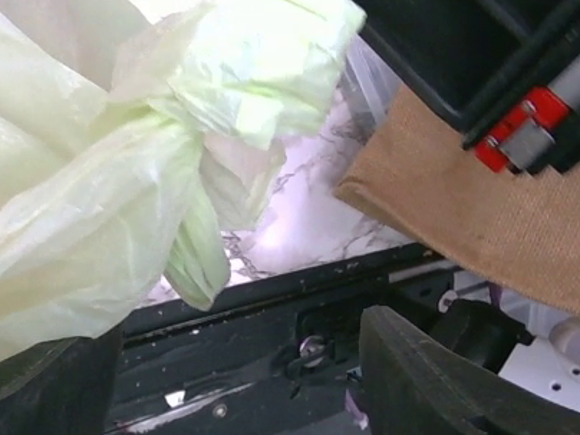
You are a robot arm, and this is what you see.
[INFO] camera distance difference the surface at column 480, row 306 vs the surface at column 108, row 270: 315 mm
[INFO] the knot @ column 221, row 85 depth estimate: 118 mm
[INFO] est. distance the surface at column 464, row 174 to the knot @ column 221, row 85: 308 mm
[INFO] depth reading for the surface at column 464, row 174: 395 mm
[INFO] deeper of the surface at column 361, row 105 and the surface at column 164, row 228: the surface at column 361, row 105
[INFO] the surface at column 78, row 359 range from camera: 113 mm
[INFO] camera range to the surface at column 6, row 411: 81 mm
